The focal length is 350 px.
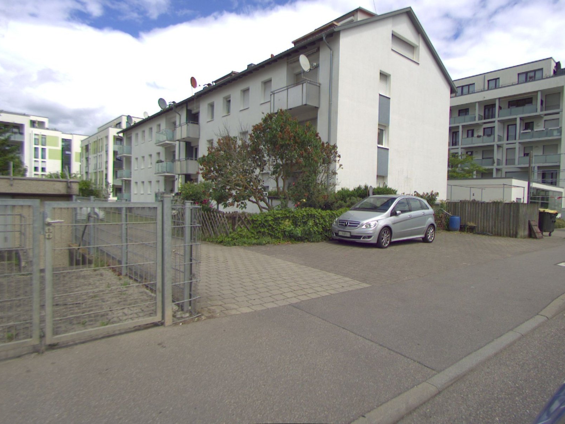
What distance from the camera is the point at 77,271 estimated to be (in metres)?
6.30

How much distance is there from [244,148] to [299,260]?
18.7 feet

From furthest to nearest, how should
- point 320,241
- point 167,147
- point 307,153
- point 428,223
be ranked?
point 167,147 > point 428,223 > point 320,241 > point 307,153

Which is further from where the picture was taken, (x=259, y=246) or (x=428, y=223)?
(x=428, y=223)

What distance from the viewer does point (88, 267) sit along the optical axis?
6.67 meters

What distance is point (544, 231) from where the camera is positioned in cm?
1741

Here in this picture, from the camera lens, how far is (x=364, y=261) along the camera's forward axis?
25.1 feet

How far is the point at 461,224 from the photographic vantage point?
1652cm

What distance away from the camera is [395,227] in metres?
10.5

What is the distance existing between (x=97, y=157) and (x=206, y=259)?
67.5 meters

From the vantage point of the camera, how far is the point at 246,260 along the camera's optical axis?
24.6ft

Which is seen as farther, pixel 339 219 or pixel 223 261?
pixel 339 219

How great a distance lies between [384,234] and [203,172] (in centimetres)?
559

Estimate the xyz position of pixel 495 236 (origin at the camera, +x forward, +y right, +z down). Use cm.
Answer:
(1412, 873, 98)

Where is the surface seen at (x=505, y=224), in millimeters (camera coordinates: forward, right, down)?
(15518, 10063, 536)

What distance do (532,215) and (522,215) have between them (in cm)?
146

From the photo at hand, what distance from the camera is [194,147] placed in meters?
30.4

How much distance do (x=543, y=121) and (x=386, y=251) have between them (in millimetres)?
43051

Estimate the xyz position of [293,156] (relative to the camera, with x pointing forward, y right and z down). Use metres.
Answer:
(10.27, 0.33, -1.57)

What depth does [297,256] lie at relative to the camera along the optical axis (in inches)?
317

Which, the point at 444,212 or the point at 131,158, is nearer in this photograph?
the point at 444,212

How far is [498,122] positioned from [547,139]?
551cm

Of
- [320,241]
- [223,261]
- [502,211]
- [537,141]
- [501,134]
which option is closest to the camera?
[223,261]
